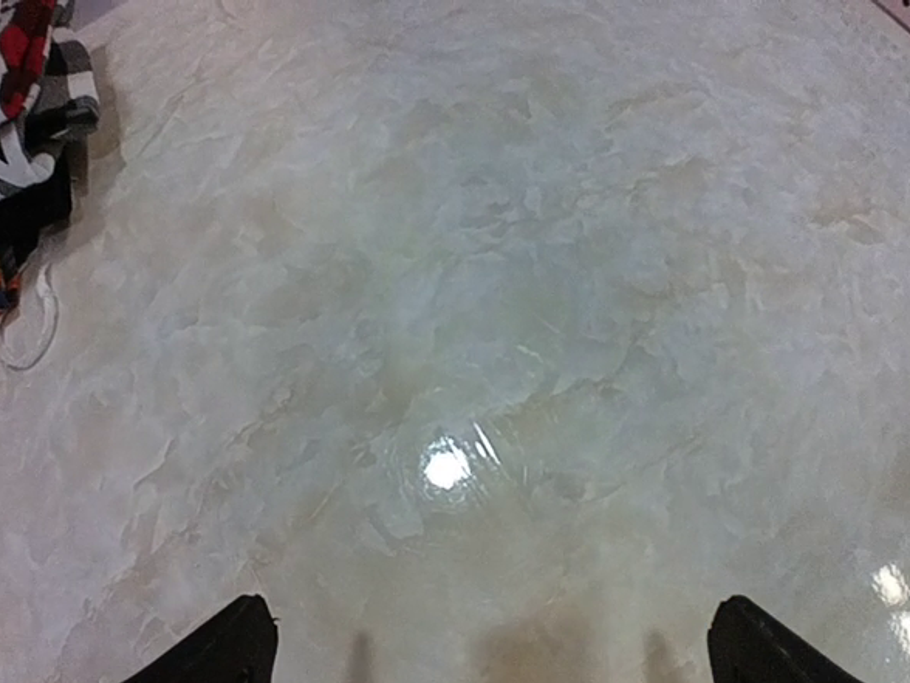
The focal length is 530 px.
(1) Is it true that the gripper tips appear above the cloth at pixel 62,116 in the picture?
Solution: no
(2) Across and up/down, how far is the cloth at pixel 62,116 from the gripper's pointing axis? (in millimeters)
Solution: 226 millimeters to the left and 124 millimeters up
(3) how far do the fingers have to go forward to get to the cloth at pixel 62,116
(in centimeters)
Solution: around 16.6 centimeters
